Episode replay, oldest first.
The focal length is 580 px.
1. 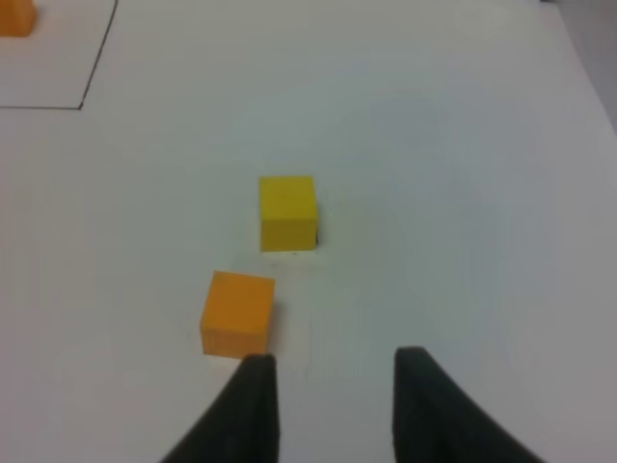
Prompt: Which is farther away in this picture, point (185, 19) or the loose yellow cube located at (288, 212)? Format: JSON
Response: {"answer": "point (185, 19)"}

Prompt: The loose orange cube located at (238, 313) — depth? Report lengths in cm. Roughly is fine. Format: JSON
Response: {"answer_cm": 35}

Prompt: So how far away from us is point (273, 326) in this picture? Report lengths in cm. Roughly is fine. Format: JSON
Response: {"answer_cm": 39}

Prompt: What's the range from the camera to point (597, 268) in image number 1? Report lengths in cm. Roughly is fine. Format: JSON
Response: {"answer_cm": 43}

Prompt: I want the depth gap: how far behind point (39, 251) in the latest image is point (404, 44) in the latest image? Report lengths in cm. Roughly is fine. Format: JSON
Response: {"answer_cm": 19}

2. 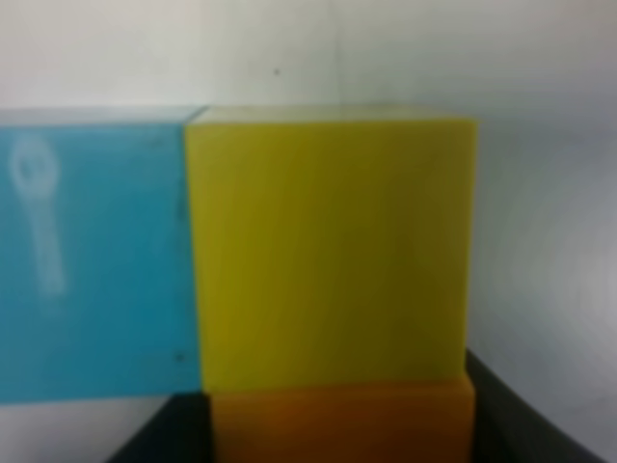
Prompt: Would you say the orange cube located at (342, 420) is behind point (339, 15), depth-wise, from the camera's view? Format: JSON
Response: {"answer": false}

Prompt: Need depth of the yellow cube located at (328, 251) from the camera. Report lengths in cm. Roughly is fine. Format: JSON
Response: {"answer_cm": 8}

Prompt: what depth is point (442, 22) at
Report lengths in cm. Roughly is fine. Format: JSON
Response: {"answer_cm": 12}

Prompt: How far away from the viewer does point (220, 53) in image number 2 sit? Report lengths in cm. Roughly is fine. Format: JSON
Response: {"answer_cm": 11}

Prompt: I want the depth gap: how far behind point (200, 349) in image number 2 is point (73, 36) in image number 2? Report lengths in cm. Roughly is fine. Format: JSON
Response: {"answer_cm": 2}

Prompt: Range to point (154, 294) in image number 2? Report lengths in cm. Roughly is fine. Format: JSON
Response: {"answer_cm": 9}

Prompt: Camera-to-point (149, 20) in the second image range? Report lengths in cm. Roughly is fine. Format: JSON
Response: {"answer_cm": 11}

